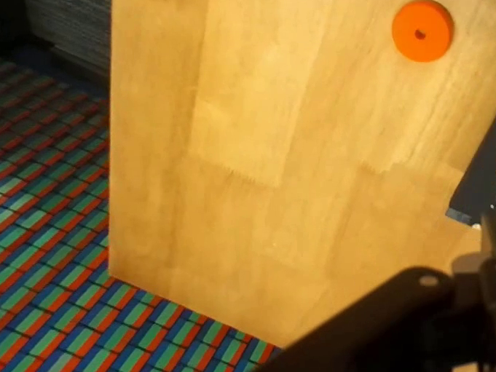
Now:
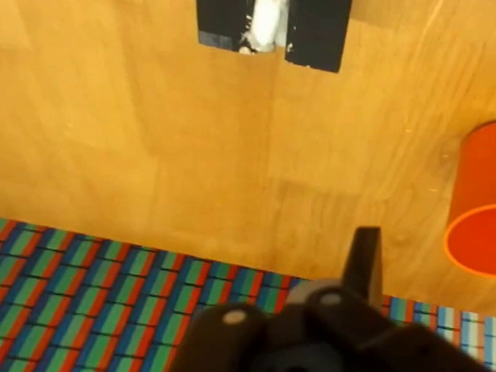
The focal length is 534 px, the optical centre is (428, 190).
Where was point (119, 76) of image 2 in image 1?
[334, 218]
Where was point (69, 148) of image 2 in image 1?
[263, 260]
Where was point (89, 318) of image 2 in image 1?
out of view
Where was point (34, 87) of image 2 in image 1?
[263, 214]
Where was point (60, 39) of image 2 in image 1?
[303, 186]
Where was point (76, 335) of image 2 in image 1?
out of view
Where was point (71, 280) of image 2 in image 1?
[168, 357]
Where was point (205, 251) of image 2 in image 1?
hidden
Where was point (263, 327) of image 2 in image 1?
on the gripper
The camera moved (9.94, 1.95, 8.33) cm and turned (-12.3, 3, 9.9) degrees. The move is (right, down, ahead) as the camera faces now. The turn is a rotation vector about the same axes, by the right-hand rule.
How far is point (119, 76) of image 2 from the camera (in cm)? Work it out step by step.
In image 1: (334, 218)
Lens distortion: small
Without the rotation = (334, 218) rotated by (12.3, -3, -9.9) degrees = (300, 121)
Parallax in x = 300 - 119 = 181 px
Pixels from centre = 300 - 428 = -128 px
Depth = (focal length * move right - pixels from centre * move ahead) / parallax = (534 * 9.94 - (-128) * 8.33) / 181 = (5307.96 - (-1066.24)) / 181 = 6374.2 / 181 = 35.2 cm
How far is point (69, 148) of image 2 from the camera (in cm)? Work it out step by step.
In image 1: (263, 260)
Lens distortion: small
Without the rotation = (263, 260) rotated by (12.3, -3, -9.9) degrees = (239, 176)
Parallax in x = 239 - 69 = 170 px
Pixels from centre = 239 - 428 = -189 px
Depth = (focal length * move right - pixels from centre * move ahead) / parallax = (534 * 9.94 - (-189) * 8.33) / 170 = (5307.96 - (-1574.37)) / 170 = 6882.33 / 170 = 40.5 cm
